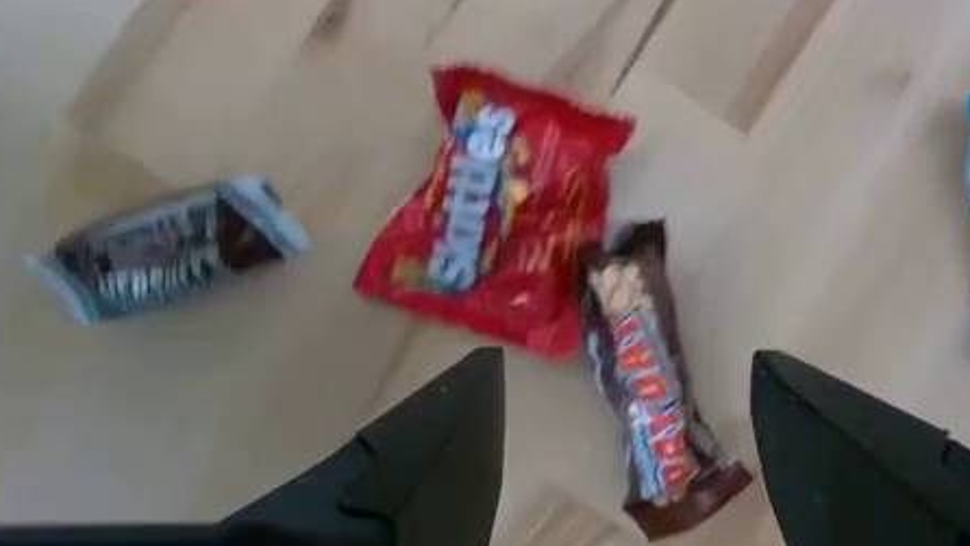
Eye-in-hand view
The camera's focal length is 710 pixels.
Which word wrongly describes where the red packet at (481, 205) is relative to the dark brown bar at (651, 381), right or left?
Right
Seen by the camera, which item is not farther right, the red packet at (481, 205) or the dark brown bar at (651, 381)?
The red packet
